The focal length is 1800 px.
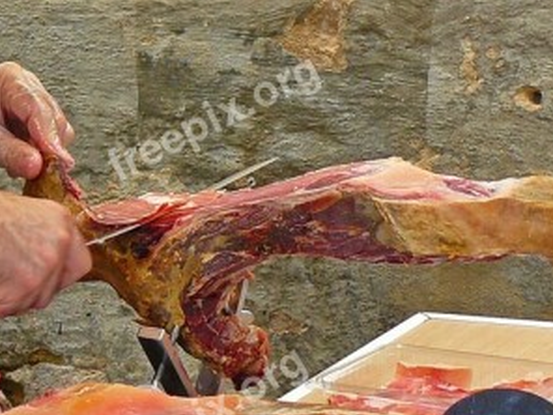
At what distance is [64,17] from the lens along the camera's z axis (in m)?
4.43

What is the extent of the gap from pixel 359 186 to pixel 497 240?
225 mm

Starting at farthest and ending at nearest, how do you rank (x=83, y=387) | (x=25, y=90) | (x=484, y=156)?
(x=484, y=156)
(x=25, y=90)
(x=83, y=387)

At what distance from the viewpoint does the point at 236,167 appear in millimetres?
4377

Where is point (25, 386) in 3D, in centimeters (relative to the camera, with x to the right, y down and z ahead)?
(-66, 47, 475)

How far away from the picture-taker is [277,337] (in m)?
4.47

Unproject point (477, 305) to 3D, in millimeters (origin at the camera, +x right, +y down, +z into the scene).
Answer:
(472, 231, 4252)

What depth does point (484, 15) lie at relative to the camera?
13.4 feet

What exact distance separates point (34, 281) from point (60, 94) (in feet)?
6.71

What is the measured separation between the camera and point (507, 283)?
4.21 metres

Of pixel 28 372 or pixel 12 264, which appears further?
pixel 28 372

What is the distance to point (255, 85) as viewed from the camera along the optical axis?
4308 millimetres

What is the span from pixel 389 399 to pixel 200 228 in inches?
15.0

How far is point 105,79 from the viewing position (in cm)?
443

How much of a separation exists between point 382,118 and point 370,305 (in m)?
0.47

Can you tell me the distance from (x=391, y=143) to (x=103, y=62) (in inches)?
29.6

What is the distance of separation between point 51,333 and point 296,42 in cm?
104

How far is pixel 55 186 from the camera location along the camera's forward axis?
269 cm

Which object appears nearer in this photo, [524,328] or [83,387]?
[83,387]

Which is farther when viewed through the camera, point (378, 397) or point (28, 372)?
point (28, 372)

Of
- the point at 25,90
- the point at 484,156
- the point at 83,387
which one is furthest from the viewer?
the point at 484,156

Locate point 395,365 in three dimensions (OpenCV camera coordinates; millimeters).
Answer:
(175, 233, 2670)

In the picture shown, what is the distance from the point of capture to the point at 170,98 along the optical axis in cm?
438
